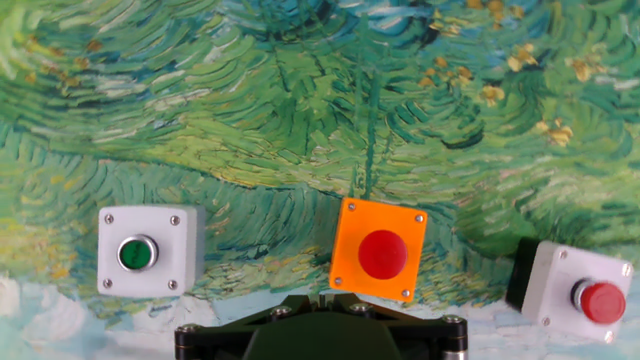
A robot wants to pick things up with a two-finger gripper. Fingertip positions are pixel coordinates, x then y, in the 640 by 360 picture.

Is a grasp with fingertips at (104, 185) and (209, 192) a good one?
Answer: No

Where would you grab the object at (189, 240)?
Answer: [[144, 298], [147, 197]]

